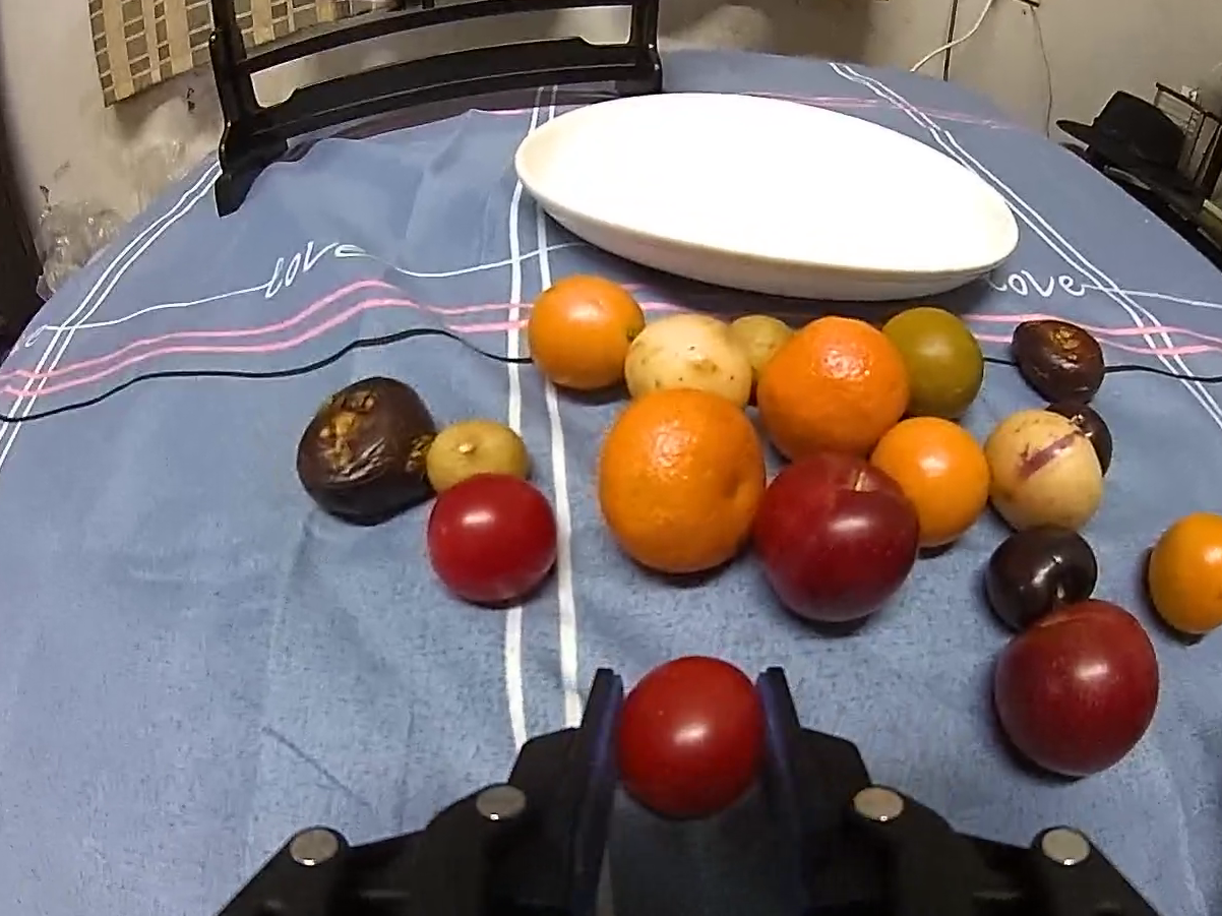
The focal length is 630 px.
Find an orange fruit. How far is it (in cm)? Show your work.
Location: (677, 466)
Edge pixels: (681, 388), (681, 573)
Apparent size = 573 - 388 = 185 px
Real size ~ 4.4 cm
Depth = focal length * real size / apparent size = 630 * 4.4 / 185 = 15.0 cm
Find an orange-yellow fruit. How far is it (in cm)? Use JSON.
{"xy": [942, 471], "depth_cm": 15.2}
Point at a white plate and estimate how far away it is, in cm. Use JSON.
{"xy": [762, 195], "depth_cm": 30.0}
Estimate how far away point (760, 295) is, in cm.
23.5
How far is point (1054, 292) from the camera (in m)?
0.266
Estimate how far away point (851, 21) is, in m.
0.842
